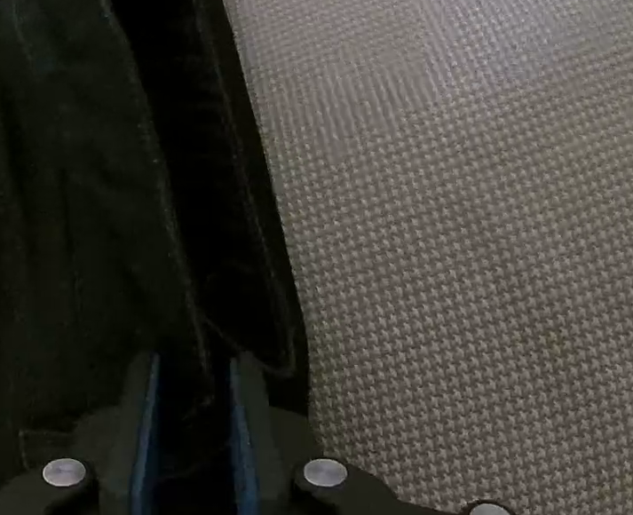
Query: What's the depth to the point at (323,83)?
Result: Around 17.4 centimeters
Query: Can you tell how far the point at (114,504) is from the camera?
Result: Around 7.6 centimeters
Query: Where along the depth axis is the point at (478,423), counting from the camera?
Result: Around 12.9 centimeters
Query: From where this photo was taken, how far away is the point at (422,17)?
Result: Around 16.9 centimeters
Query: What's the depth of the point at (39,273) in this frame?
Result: Around 15.0 centimeters
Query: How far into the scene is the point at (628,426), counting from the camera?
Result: Around 11.7 centimeters
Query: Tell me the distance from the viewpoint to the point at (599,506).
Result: Around 11.3 centimeters
